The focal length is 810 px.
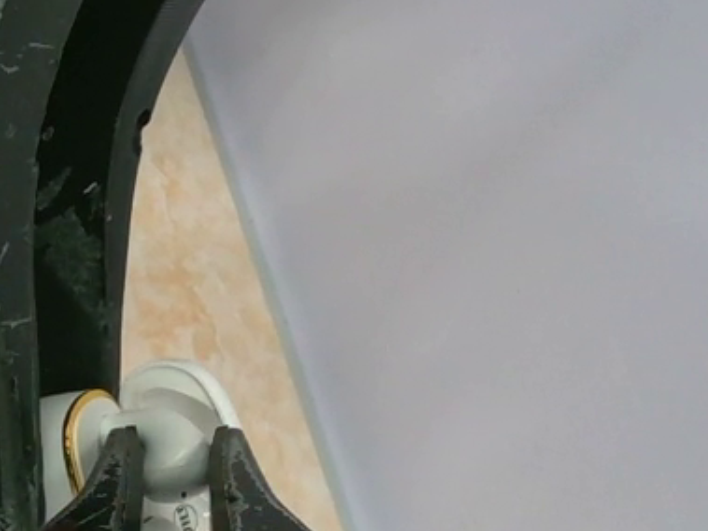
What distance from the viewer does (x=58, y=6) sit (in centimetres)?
10.2

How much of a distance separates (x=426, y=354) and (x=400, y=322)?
0.105ft

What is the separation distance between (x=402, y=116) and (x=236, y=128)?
159 millimetres

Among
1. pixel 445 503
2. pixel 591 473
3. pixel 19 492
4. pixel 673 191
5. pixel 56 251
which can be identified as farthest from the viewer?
pixel 445 503

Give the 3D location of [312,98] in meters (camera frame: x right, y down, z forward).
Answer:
(-0.036, -0.132, 0.661)

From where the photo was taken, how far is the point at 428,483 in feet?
2.126

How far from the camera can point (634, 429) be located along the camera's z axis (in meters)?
0.558

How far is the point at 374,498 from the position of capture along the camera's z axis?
67.8 centimetres

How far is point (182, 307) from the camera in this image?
0.594m

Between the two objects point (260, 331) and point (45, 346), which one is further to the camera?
point (260, 331)

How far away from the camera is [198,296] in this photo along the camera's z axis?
0.611m

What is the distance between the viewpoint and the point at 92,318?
15.0 centimetres

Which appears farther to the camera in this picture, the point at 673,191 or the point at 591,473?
the point at 591,473

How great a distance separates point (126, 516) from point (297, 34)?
1.979 ft

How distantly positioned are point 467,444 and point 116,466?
53.6 cm

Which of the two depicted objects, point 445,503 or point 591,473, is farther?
point 445,503

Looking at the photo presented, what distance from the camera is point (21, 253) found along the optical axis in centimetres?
11.6

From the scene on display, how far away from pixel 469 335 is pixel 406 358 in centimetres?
5.8

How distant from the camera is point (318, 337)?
0.686m

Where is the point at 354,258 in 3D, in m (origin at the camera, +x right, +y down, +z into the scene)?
(-0.003, -0.005, 0.659)

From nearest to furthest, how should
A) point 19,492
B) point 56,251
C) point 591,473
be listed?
1. point 19,492
2. point 56,251
3. point 591,473

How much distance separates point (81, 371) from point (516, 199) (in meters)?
0.465

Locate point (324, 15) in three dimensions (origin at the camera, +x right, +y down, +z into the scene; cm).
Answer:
(-2.6, -19.1, 64.6)
